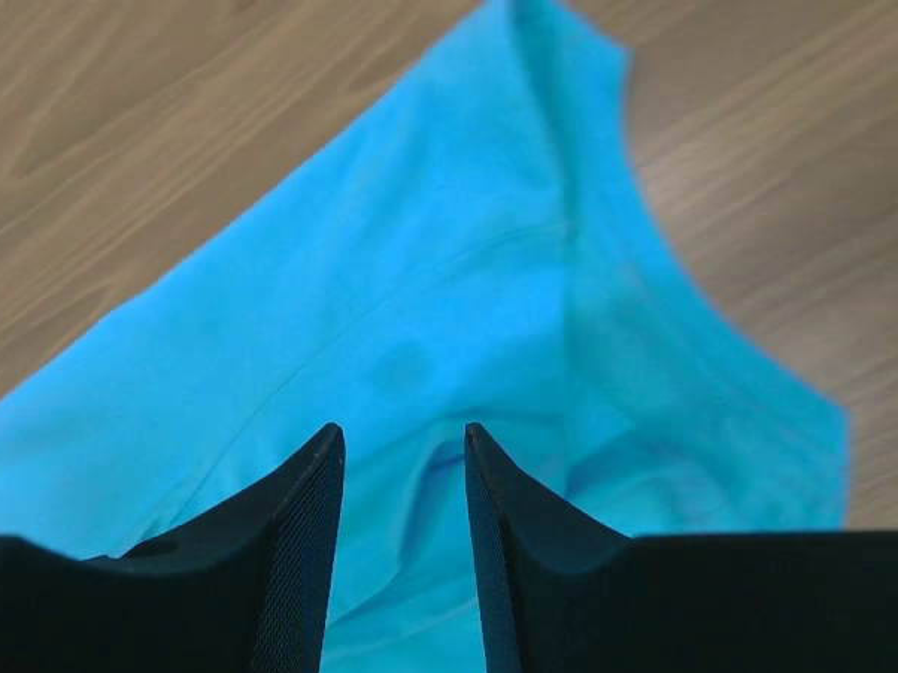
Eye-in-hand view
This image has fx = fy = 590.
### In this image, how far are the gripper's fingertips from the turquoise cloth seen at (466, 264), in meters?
0.097 m

